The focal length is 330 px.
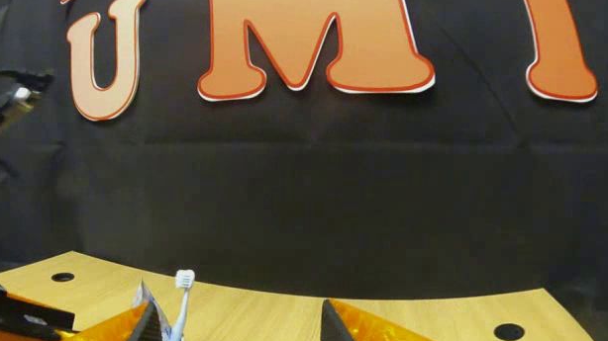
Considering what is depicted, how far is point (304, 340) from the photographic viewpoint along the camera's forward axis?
1.232 ft

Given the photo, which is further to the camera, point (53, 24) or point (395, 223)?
point (53, 24)

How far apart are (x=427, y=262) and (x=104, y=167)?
2.068 ft

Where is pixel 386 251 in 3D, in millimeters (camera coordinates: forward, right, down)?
(455, 129, 136)

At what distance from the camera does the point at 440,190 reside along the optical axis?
41.5 centimetres

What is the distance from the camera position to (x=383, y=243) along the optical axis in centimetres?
45.4

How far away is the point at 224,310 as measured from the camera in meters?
0.445

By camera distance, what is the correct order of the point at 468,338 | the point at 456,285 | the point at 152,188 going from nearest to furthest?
the point at 468,338 < the point at 456,285 < the point at 152,188

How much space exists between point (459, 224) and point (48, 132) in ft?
2.893

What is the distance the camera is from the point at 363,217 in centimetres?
45.2

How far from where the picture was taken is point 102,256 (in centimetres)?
60.1

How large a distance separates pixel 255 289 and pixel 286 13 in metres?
0.515

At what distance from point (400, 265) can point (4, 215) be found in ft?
3.028

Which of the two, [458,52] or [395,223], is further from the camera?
[395,223]

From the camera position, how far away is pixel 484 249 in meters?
0.413

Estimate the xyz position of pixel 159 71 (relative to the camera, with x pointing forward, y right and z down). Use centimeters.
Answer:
(48.6, -24.4, -20.0)

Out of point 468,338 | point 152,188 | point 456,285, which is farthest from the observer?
point 152,188

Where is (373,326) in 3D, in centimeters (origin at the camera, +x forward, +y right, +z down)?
(11.9, 3.4, 7.5)

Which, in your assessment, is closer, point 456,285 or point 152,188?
point 456,285

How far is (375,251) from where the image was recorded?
458 millimetres

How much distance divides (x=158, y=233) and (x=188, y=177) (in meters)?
0.154

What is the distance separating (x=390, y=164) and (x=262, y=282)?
307 mm

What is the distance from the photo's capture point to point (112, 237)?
58.1 centimetres
